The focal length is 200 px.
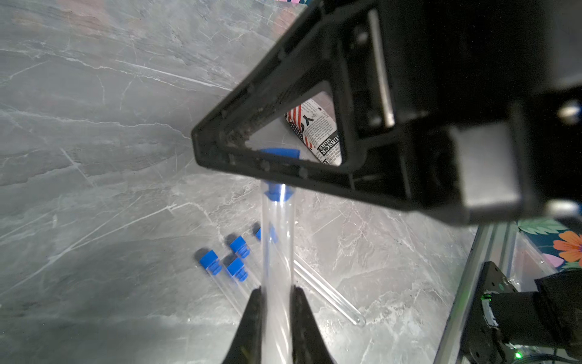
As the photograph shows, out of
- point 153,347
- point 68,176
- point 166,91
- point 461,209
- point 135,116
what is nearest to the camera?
point 461,209

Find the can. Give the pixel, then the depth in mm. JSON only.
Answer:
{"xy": [314, 126], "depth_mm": 318}

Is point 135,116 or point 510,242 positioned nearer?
point 135,116

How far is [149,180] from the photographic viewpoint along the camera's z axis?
22.1 cm

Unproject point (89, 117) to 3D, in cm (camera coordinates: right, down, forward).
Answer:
(-21.4, -6.8, 22.6)

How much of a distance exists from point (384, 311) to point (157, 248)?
27.6cm

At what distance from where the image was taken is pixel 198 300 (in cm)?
19.2

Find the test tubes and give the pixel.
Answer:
[277, 252]

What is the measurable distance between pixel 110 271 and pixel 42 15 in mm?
325

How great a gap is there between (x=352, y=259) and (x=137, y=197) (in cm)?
26.8

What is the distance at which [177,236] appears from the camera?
209mm

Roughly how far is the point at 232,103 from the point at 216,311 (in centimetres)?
18.9

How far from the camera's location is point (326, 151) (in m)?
0.311

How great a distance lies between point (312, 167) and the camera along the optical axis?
6.3 cm

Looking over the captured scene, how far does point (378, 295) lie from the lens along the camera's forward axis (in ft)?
0.879

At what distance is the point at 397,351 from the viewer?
0.804ft

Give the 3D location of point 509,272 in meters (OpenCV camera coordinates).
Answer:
(0.444, 0.165, 0.396)

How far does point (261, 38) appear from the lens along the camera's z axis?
42.9 cm

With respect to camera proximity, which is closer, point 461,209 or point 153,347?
point 461,209
